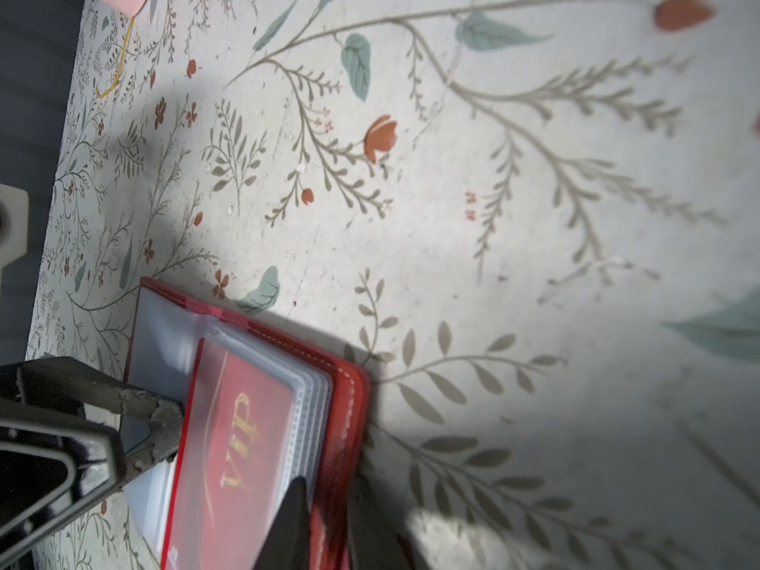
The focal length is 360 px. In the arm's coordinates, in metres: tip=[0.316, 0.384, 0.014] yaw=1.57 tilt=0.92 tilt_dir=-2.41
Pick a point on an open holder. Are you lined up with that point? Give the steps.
Open holder: pixel (345, 413)
Spot straight below the gripper: (336, 499)
Error right in the picture ≈ 0.006 m
Error up in the picture ≈ 0.022 m
Picture right, in the arm's axes = (cos(yaw), sin(yaw)) = (cos(1.57), sin(1.57)) = (0.001, 1.000)
Picture up, in the arm's axes = (-sin(yaw), cos(yaw)) = (-1.000, 0.001)
Move = error right * picture right + error up * picture up = 0.006 * (0.001, 1.000) + 0.022 * (-1.000, 0.001) = (-0.022, 0.006) m
New position = tip + move = (0.316, 0.384) + (-0.022, 0.006) = (0.294, 0.390) m
Length of the move = sqrt((-0.022)^2 + 0.006^2) = 0.023 m
Lined up (within 0.02 m)? 0.023 >= 0.02, so no
